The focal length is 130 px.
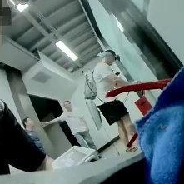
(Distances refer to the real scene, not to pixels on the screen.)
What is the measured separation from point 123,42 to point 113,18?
688 mm

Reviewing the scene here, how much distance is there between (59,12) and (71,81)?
2.54 meters

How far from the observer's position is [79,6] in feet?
10.23

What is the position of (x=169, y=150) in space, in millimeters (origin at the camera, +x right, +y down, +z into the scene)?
(52, 45, 75)

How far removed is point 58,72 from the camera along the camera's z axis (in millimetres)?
4490

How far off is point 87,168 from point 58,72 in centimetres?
463.5

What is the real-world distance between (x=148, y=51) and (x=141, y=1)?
289mm

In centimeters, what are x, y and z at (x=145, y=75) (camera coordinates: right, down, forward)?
(59.6, -20.0, 137.6)

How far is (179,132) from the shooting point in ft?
0.25

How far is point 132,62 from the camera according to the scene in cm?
168.5

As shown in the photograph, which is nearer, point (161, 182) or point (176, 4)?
point (161, 182)

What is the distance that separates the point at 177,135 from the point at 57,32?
398.6 centimetres

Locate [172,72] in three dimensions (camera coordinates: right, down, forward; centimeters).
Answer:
(42.6, -11.7, 59.4)

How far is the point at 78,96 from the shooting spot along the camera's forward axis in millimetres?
5212

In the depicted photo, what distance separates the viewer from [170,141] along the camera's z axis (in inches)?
3.06

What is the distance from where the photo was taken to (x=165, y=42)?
20.96 inches

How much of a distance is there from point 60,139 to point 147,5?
470.0cm

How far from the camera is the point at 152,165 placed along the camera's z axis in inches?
3.21

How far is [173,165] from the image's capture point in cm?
6.8
